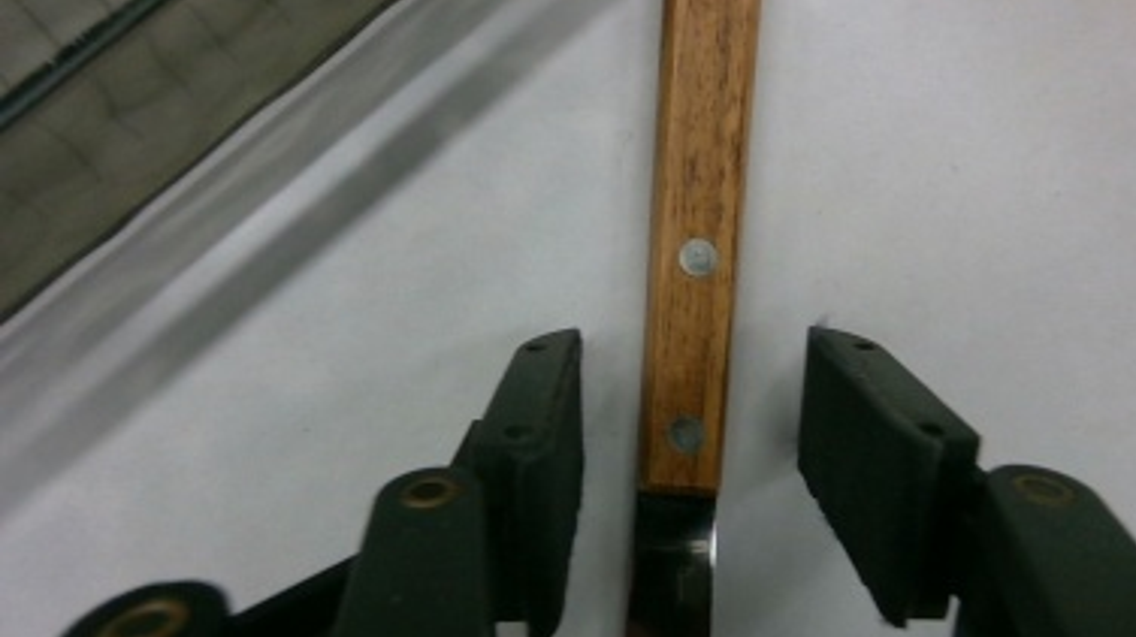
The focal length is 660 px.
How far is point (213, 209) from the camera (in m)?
0.111
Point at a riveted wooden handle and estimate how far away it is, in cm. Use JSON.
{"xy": [678, 415], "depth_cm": 10.2}
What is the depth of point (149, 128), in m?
0.095
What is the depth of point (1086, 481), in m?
0.113
